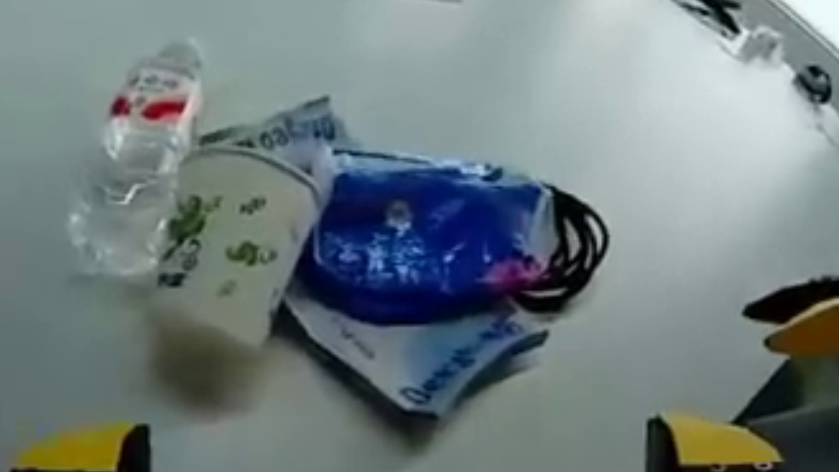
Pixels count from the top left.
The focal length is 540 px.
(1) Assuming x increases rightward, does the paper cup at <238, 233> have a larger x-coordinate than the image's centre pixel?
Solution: no
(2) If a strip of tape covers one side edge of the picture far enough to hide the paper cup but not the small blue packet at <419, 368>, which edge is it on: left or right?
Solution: left
